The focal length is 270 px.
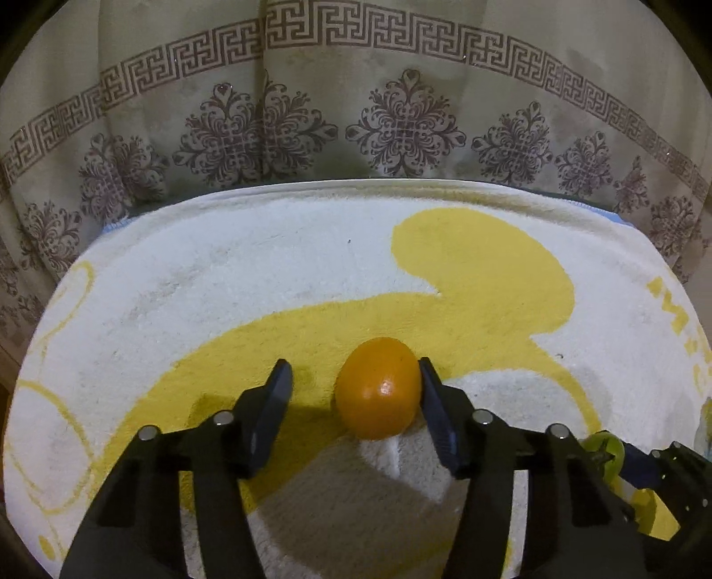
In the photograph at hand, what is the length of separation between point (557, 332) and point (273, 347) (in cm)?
17.8

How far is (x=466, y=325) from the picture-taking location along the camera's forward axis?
0.148 meters

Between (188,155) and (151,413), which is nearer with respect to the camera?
(151,413)

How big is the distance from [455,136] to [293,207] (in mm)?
212

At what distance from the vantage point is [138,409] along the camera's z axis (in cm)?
10.0

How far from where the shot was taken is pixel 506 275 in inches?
7.05

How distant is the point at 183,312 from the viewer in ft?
0.465

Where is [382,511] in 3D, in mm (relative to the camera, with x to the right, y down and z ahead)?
(12, 92, 88)

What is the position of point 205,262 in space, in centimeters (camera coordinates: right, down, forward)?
(-10.2, -2.1, 17.0)

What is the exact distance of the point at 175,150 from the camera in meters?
0.236

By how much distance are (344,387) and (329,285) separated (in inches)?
2.95

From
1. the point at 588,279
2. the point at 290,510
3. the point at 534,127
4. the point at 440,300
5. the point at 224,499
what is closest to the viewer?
the point at 224,499

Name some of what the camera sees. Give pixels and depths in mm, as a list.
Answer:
- patterned curtain (356,112): 237 mm
- orange tomato (378,393): 96 mm

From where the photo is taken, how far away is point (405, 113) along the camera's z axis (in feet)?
0.831

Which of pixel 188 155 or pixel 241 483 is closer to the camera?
pixel 241 483

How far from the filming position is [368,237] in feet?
0.658

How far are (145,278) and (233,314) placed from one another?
0.293 ft

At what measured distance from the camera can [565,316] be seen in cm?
15.4
